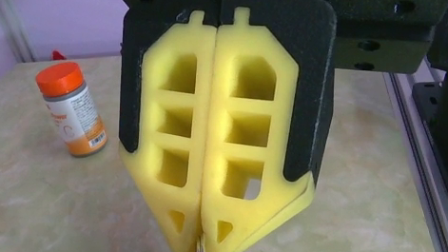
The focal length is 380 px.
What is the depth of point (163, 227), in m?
0.101
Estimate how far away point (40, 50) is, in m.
0.838
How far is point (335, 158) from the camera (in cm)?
39.4
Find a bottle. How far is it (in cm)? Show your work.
Location: (61, 85)
Endpoints: (53, 65), (93, 153)
Size in pixels = sqrt((93 - 53)^2 + (153 - 65)^2) = 97 px
True size ≈ 11.6 cm
Depth = focal length * true size / size in pixels = 380 * 11.6 / 97 = 45.4 cm
